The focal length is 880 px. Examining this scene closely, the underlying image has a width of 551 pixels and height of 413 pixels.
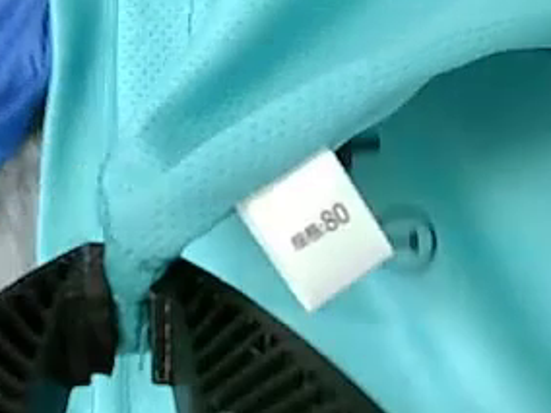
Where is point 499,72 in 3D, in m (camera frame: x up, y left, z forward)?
(0.023, -0.039, 0.158)

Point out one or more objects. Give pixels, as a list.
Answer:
- small white label [319,231]

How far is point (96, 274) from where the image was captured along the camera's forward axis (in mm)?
124

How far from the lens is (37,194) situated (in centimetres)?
17.1

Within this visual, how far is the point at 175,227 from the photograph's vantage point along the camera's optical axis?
0.126m

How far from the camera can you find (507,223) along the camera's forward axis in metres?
0.164

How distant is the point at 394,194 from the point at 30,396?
82mm

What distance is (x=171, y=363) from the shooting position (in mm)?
115

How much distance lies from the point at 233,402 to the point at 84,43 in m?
0.072

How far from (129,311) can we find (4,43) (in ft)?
0.206

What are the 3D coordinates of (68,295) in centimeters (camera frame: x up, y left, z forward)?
(-1.2, 2.8, 11.9)

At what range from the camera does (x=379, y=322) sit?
0.163 metres

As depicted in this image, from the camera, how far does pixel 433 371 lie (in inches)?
6.48

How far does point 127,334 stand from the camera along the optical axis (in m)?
0.128
